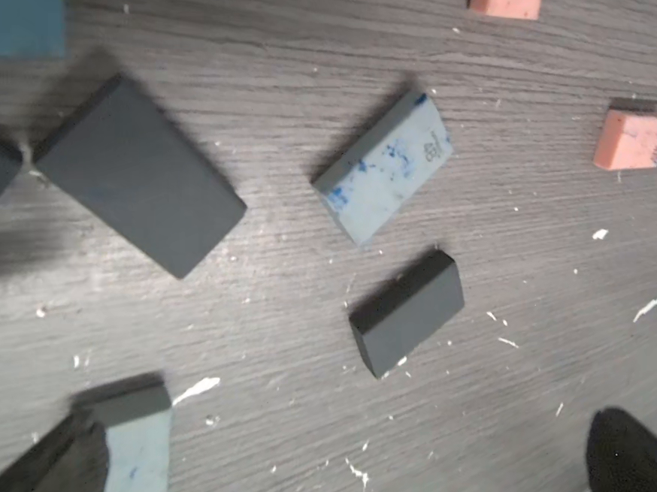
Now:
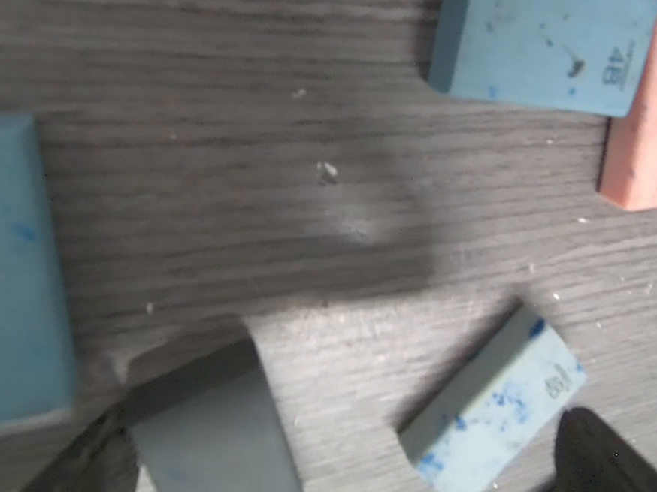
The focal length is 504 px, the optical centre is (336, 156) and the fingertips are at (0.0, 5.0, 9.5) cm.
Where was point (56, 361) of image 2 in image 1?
[56, 8]
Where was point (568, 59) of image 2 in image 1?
out of view
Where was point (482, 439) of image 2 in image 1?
[377, 185]
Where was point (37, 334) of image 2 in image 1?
out of view
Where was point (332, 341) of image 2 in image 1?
[268, 83]
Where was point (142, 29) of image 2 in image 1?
out of view
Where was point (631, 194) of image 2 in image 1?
[490, 2]
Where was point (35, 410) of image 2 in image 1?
[36, 52]
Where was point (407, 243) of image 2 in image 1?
[330, 10]
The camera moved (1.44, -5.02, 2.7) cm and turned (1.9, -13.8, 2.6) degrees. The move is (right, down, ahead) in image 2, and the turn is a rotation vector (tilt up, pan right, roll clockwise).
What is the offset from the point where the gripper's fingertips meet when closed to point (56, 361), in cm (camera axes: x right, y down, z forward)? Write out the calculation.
Same point in image 1: (56, 8)
Lens distortion: small
Without the rotation = (56, 8) rotated by (-1.9, 13.8, -2.6) degrees = (195, 48)
Parallax in y = 48 - 361 = -313 px
Pixels from centre = 48 - 156 = -108 px
Depth = (focal length * move down - pixels from centre * move ahead) / parallax = (504 * (-5.02) - (-108) * 2.7) / (-313) = (-2530.08 - (-291.6)) / (-313) = -2238.48 / (-313) = 7.2 cm
Right of the camera ≈ -4.0 cm
Down from the camera ≈ 2.7 cm
Offset = (right, down, depth) - fingertips = (-4.0, 2.7, 7.2) - (0.0, 5.0, 9.5) = (-4.0, -2.3, -2.3) cm
Would closing now pinch that exact spot? no
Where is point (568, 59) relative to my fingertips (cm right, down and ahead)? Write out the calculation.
Same point in image 1: out of view, so can't triangulate
Depth by eye ≈ 9.5 cm
Right of the camera = (x - centre x) * depth / focal length = (568 - 336) * 9.5 / 504 = 4.4 cm
Down from the camera = (y - centre y) * depth / focal length = (59 - 156) * 9.5 / 504 = -1.8 cm
Offset = (right, down, depth) - fingertips = (4.4, -1.8, 9.5) - (0.0, 5.0, 9.5) = (4.4, -6.8, 0.0) cm
Would closing now pinch that exact spot? no
